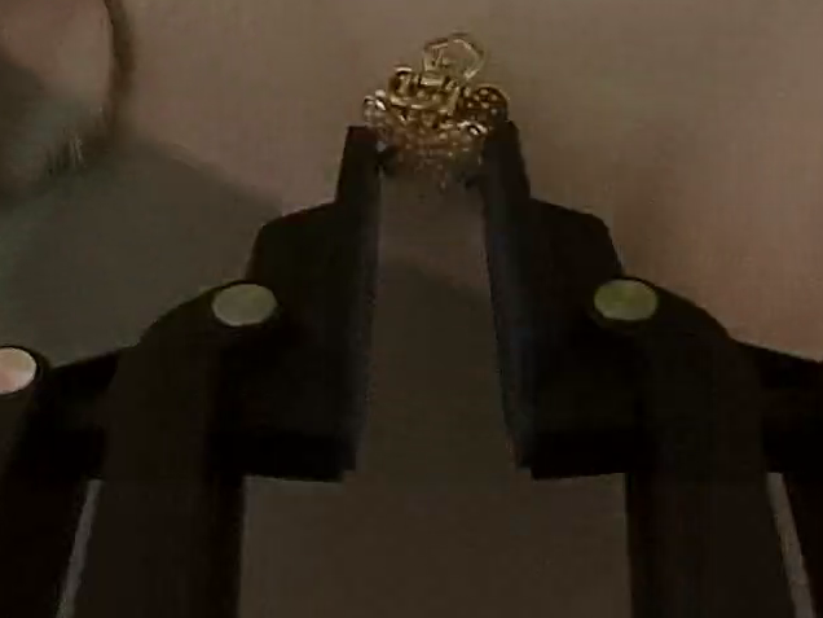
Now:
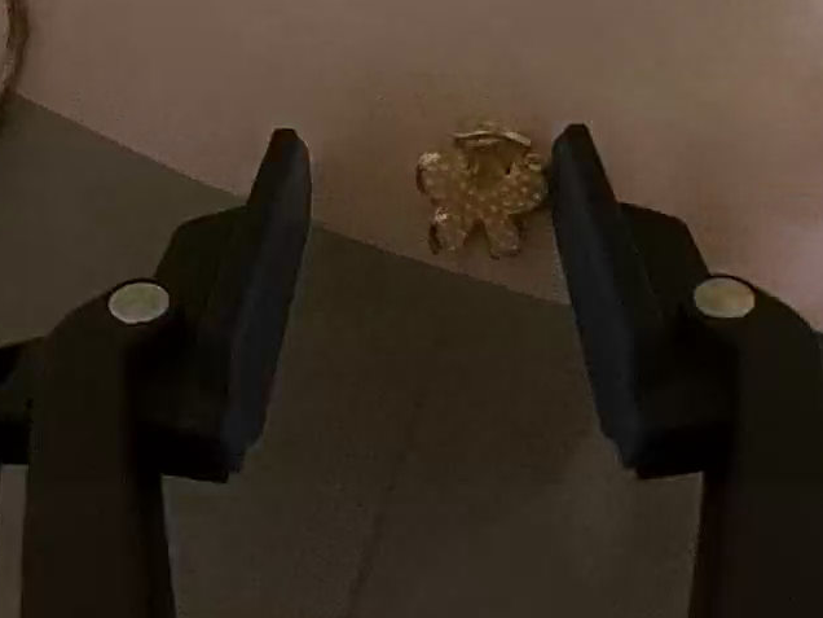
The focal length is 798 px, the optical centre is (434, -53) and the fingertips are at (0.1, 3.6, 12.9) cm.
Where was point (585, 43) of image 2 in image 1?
[716, 96]
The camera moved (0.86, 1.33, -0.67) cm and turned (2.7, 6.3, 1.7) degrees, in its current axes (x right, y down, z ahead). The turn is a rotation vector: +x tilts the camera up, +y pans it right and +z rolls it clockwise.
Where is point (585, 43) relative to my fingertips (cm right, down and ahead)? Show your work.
Match in image 1: (716, 96)
Lens distortion: too large to triangulate
Depth ≈ 13.8 cm
Right of the camera = (x - centre x) · depth / focal length = (585 - 434) · 13.8 / 798 = 2.6 cm
Down from the camera = (y - centre y) · depth / focal length = (43 - (-53)) · 13.8 / 798 = 1.7 cm
From the fingertips = (right, down, depth) - fingertips = (2.6, 1.7, 13.8) - (0.1, 3.6, 12.9) = (2.5, -1.9, 0.9) cm
Is that point where the fingertips would close? maybe
